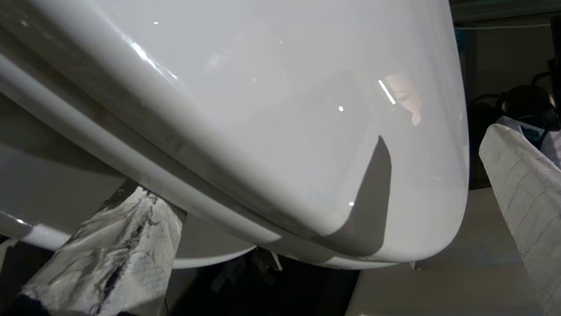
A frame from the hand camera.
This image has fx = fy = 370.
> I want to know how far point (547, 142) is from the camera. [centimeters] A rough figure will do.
52 cm
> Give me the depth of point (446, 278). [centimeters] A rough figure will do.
33 cm
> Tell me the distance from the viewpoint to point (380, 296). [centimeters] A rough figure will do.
35 cm
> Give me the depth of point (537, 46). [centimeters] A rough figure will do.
106 cm
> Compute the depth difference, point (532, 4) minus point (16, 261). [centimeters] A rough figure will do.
43 cm
